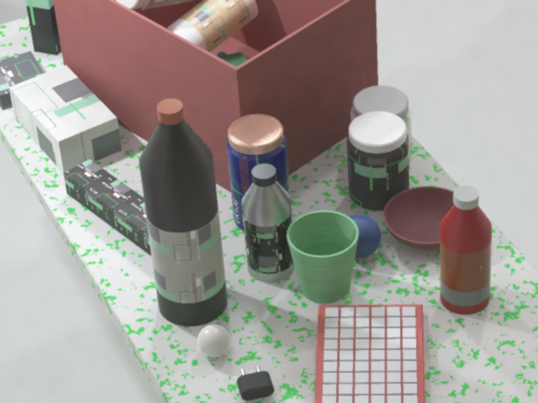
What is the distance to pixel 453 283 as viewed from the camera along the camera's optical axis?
2.229 metres

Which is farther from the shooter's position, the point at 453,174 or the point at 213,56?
the point at 453,174

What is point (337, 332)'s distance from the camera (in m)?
2.221

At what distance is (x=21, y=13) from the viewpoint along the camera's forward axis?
406.4 centimetres

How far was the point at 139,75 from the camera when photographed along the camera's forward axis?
2492 millimetres

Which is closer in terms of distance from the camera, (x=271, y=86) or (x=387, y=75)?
(x=271, y=86)

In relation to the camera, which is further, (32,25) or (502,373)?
(32,25)

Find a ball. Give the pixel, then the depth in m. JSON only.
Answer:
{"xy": [213, 340], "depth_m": 2.199}

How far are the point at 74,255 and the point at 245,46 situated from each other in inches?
19.30

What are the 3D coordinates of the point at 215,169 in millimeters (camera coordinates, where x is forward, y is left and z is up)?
(2467, 72, 44)

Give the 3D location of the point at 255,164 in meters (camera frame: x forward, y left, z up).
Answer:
(2.313, 0.018, 0.047)

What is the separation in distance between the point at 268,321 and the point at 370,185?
0.809 feet

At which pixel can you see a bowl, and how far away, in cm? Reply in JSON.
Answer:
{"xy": [418, 216], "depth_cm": 239.9}

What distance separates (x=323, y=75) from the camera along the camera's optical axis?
8.025ft

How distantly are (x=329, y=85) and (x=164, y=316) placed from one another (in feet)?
1.355

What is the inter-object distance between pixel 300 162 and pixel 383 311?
330 millimetres

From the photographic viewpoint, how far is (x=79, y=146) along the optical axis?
8.228ft

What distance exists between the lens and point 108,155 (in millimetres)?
2546

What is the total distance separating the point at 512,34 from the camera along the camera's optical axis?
388.9cm
